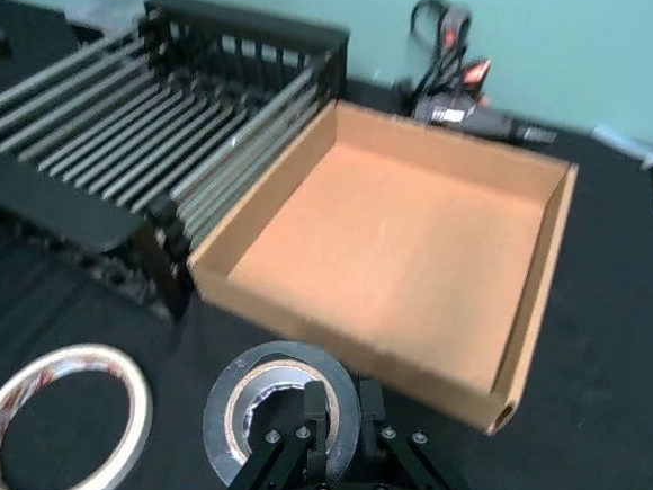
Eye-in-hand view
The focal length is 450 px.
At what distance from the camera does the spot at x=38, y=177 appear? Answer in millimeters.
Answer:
255 millimeters
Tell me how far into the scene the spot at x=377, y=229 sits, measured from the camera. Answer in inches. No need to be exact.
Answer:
13 inches
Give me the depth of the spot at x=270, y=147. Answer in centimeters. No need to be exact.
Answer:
33 centimeters
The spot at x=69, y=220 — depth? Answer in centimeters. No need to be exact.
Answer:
23 centimeters
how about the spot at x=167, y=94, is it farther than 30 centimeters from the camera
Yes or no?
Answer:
yes
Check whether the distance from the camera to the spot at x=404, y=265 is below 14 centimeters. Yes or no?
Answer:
no
